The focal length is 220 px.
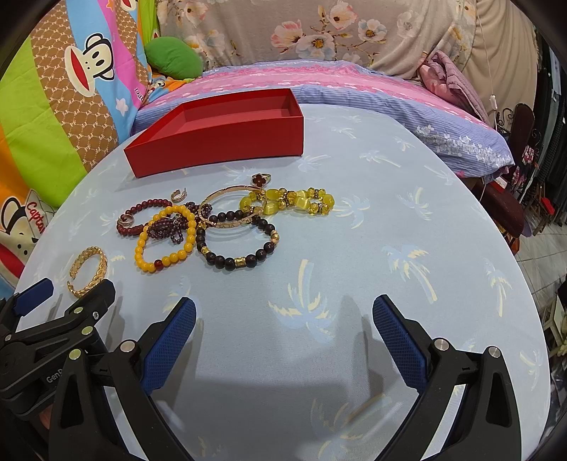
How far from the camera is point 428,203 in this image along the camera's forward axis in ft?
0.642

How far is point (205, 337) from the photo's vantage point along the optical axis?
121 millimetres

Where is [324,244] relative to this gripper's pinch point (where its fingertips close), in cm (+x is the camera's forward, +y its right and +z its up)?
(3.7, 2.9, 3.2)

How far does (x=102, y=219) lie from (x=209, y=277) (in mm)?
191

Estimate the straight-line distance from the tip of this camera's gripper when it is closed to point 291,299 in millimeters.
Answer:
9

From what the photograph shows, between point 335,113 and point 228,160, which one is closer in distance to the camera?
point 228,160

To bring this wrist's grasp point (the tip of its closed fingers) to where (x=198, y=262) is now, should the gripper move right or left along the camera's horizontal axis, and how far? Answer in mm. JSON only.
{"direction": "left", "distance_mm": 68}

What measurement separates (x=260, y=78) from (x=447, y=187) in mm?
681

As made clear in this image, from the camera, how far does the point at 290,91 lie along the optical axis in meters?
0.369

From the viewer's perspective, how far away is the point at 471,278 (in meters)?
0.133

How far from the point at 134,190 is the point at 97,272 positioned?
0.136 meters

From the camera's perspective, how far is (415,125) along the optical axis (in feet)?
1.482

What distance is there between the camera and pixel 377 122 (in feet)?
1.186

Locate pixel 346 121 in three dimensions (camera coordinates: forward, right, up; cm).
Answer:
(35.4, 11.4, 21.8)

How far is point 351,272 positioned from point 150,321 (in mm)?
147

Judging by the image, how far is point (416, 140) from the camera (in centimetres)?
31.6

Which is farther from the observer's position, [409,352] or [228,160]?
[228,160]

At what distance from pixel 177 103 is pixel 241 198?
48.5cm

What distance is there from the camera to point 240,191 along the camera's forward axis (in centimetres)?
21.8

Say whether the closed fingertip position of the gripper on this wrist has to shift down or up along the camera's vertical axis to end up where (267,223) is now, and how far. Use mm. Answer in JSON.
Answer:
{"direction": "up", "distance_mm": 48}

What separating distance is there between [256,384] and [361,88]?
695 millimetres

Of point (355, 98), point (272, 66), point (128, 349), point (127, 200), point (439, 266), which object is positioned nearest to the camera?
point (128, 349)

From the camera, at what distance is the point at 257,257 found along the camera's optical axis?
156 millimetres

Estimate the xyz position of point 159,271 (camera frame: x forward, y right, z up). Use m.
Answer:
(0.155, -0.100, -0.027)

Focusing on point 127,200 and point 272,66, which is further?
point 272,66

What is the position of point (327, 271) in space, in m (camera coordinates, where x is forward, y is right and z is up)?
(0.150, 0.030, -0.023)

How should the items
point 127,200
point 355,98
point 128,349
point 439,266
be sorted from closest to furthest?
point 128,349 < point 439,266 < point 127,200 < point 355,98
